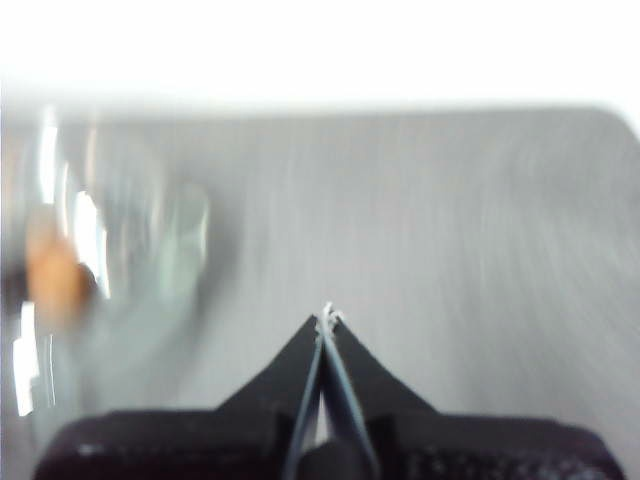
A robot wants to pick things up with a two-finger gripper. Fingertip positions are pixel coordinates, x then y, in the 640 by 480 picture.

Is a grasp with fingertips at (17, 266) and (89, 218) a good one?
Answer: No

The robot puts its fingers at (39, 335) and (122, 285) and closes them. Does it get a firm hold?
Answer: No

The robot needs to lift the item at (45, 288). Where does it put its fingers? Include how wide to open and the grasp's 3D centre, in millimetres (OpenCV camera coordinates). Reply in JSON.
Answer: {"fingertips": [[25, 285], [107, 249]], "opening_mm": 84, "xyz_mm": [-256, 28, 443]}

